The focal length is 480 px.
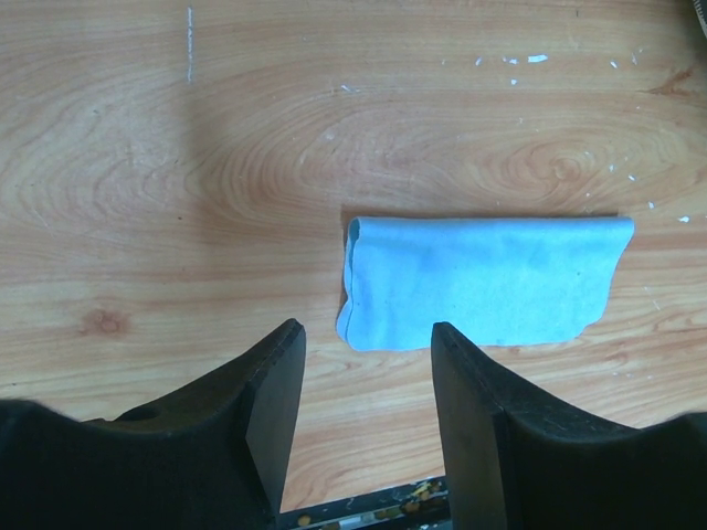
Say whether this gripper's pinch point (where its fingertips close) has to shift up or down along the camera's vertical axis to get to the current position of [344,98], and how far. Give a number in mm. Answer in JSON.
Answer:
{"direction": "up", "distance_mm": 81}

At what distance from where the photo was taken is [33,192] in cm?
16.1

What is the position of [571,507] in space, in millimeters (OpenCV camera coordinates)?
(25, 27, 52)

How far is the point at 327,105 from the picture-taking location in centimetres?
17.6

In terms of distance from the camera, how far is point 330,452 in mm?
232

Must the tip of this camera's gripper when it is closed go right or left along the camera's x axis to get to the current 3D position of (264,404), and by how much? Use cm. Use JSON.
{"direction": "left", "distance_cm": 2.2}

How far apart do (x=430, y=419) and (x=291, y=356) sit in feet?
0.473

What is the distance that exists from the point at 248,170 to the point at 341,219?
4.1cm

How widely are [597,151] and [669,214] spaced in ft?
0.204

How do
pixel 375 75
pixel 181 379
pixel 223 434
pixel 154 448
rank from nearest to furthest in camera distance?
pixel 154 448 < pixel 223 434 < pixel 375 75 < pixel 181 379

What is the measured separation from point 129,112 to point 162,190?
0.027 meters

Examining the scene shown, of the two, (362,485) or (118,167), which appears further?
(362,485)

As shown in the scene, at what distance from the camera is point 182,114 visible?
0.540ft

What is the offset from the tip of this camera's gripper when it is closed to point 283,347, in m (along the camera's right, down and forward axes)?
(-0.022, 0.000, -0.034)

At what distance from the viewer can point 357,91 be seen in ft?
0.579

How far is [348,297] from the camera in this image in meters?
0.202

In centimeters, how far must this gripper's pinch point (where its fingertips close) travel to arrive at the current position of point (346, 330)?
6.1

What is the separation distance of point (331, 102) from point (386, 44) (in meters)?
0.029

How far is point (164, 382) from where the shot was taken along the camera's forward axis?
197 millimetres

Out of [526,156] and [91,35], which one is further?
[526,156]

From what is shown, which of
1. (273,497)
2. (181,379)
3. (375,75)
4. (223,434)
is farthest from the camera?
(181,379)

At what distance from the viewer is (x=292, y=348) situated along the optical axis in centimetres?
12.3

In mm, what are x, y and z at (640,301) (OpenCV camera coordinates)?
(156, 20, 252)

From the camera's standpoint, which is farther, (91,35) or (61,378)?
(61,378)

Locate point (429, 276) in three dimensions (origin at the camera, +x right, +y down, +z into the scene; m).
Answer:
(0.033, 0.005, 0.208)

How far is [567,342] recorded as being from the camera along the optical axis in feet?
0.814

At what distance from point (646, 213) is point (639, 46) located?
0.261ft
